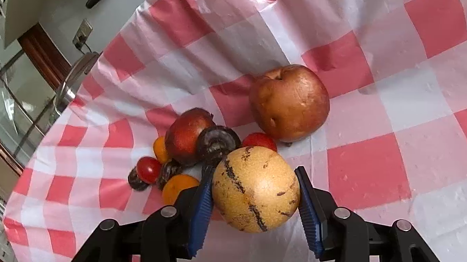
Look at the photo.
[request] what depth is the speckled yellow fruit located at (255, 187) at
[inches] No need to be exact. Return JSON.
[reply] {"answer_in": 4}
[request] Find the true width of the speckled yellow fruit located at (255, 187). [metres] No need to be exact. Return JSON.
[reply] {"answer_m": 0.04}
